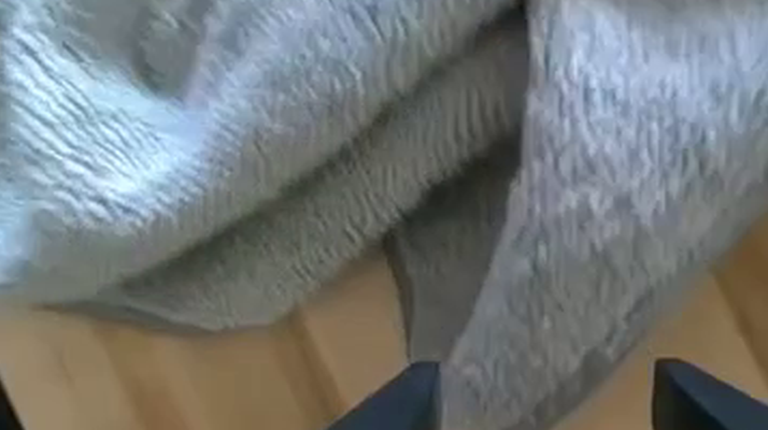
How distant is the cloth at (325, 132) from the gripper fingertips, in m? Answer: 0.065m
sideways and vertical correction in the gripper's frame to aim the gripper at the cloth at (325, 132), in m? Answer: 0.041m to the left, 0.034m up
